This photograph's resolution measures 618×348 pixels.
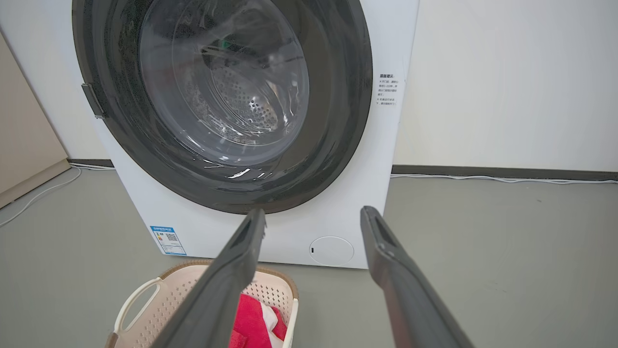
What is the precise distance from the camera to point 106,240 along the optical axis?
0.822 m

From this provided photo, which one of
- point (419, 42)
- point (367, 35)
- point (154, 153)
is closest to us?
point (367, 35)

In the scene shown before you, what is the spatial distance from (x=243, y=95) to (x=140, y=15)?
0.661 ft

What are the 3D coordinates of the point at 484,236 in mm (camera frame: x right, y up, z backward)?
(602, -214, -790)

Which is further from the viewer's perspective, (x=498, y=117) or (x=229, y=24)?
(x=498, y=117)

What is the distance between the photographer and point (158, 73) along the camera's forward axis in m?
0.465

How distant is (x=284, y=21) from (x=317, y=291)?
602 millimetres

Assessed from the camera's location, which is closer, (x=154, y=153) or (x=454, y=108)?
(x=154, y=153)

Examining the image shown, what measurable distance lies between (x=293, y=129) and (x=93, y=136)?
1.361m

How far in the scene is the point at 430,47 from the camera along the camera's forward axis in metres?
0.871

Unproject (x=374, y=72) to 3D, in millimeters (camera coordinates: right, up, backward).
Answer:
(107, 164, -400)

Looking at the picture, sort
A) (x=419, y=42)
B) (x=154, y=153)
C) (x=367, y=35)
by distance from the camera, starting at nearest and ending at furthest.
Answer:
(x=367, y=35) < (x=154, y=153) < (x=419, y=42)

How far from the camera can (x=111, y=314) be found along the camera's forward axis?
1.871 feet

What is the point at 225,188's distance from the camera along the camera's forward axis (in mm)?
516

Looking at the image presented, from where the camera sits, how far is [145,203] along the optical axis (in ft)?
2.016

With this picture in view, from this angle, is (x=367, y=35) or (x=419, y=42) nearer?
(x=367, y=35)

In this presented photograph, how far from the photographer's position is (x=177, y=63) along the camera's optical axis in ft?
1.546

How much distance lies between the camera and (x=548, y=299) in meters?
0.577

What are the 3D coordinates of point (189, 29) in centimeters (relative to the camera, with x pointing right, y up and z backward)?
(-21.3, 25.7, -43.9)

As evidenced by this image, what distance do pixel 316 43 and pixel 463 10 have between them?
0.741m

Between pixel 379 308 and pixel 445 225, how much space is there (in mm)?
447

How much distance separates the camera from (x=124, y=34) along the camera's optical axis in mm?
408

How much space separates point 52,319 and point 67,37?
683mm
